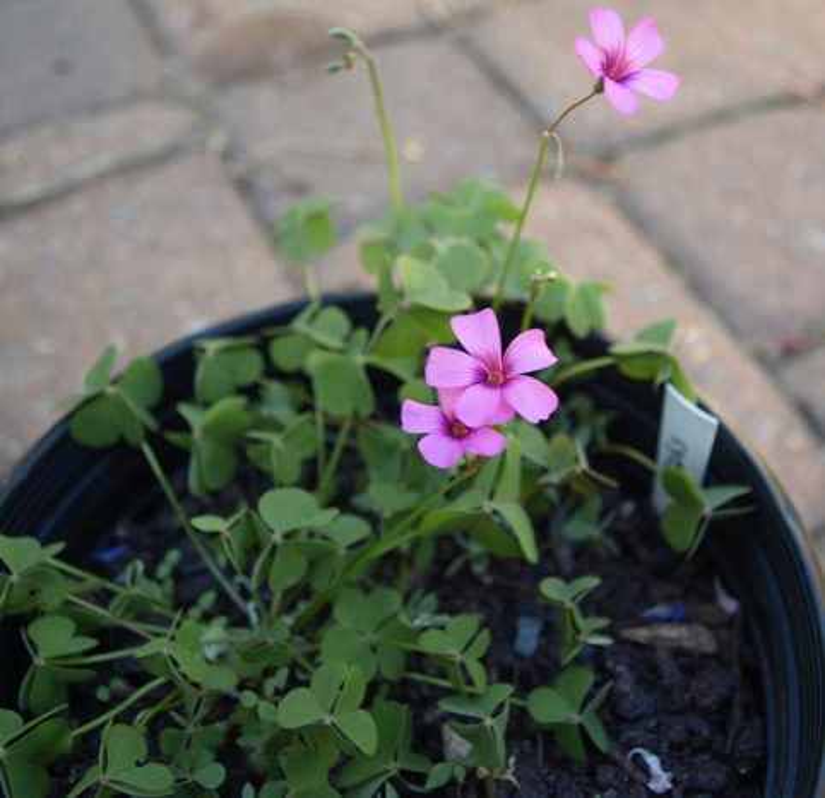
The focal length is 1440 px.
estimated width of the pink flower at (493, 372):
2.9 centimetres
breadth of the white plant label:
1.4 centimetres
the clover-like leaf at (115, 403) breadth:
3.0 centimetres
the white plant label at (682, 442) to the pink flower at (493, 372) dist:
8.8 centimetres
